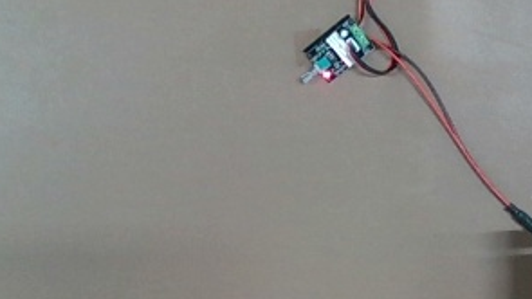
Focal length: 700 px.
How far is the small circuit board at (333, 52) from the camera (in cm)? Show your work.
True span ≈ 6.7 cm
Opposite edges: (300, 80), (361, 30)
Apparent span = √((361 − 300)² + (80 − 30)²) = 79 px
Depth = focal length × true span / apparent span = 700 × 6.7 / 79 = 59.4 cm
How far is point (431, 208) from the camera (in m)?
0.616
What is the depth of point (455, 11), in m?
0.594
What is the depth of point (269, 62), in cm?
59.8
